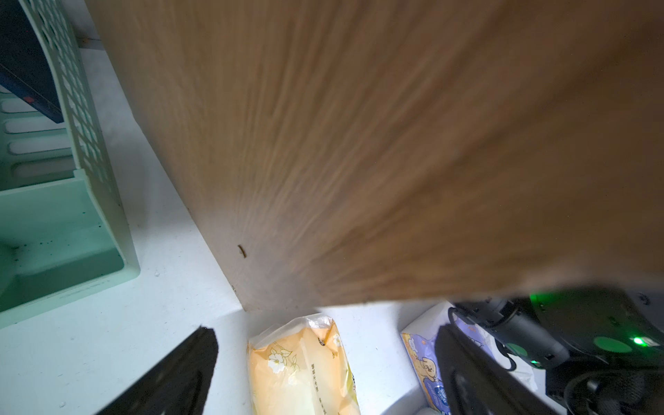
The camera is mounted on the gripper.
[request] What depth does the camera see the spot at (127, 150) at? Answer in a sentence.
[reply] The spot at (127, 150) sits 0.274 metres from the camera.
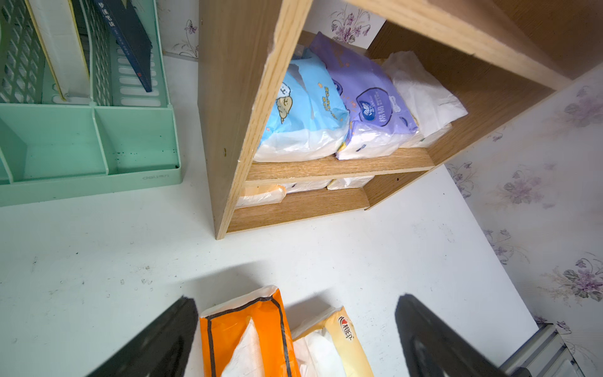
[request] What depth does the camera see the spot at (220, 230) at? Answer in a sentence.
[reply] The spot at (220, 230) sits 0.288 metres from the camera.
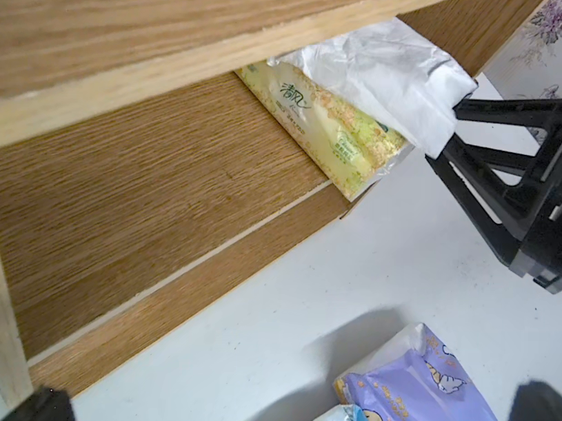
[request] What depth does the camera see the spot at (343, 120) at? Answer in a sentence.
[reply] The spot at (343, 120) sits 0.255 metres from the camera.
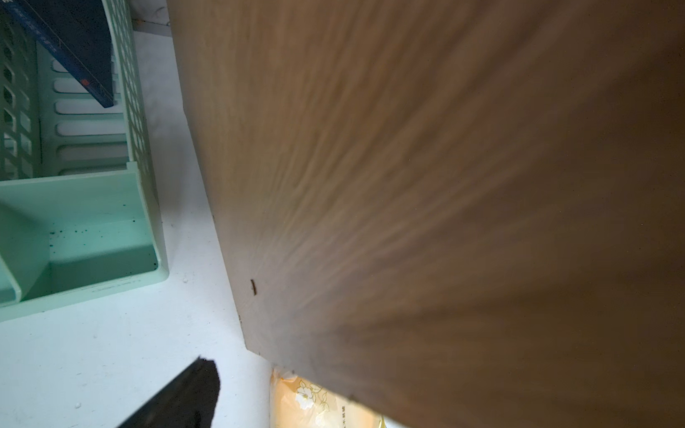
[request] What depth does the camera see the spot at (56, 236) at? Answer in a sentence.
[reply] The spot at (56, 236) sits 0.251 metres from the camera.
